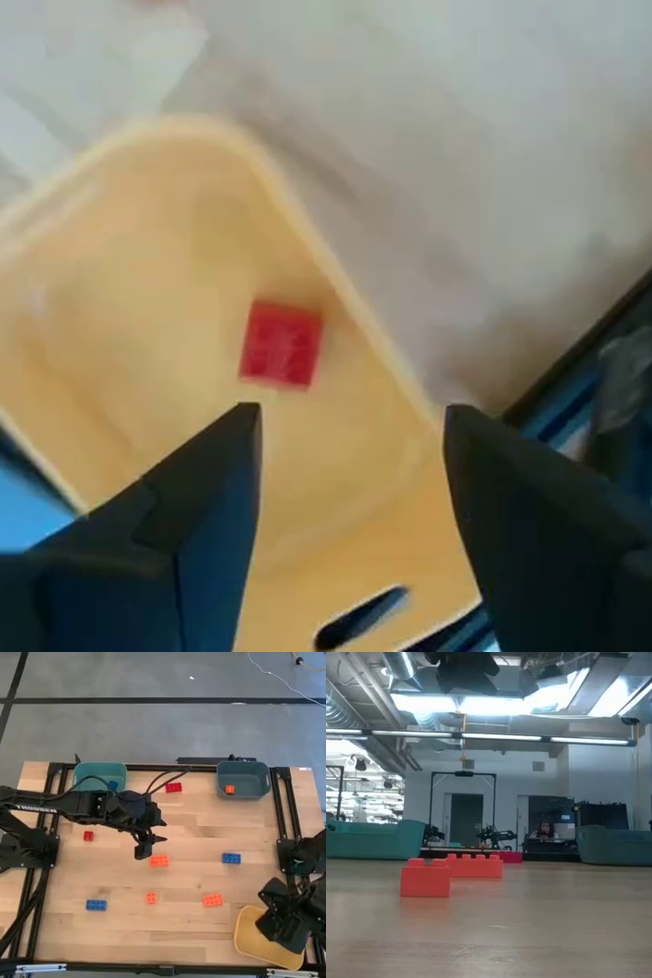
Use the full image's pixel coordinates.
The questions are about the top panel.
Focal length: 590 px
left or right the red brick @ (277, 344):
left
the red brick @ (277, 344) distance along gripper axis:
13.5 centimeters
